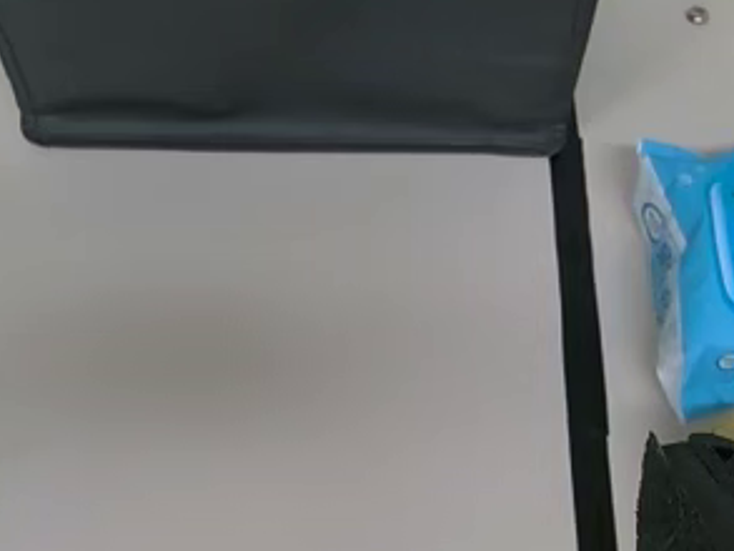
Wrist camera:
The distance from the camera to point (557, 374) is 48.5 cm.
Of the two, point (58, 103) and point (51, 522), the one nearest the camera is point (51, 522).
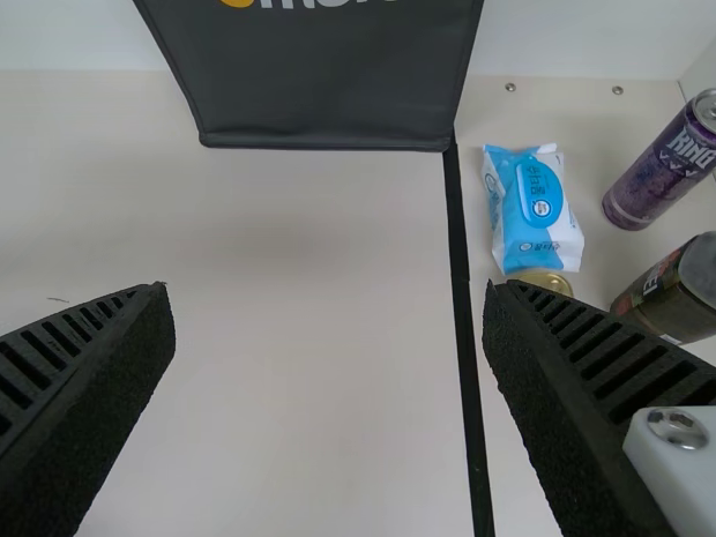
The distance from the camera to point (626, 177) is 46.5 cm.
Of the two, point (494, 32) and point (218, 461), the one nearest the camera is point (218, 461).
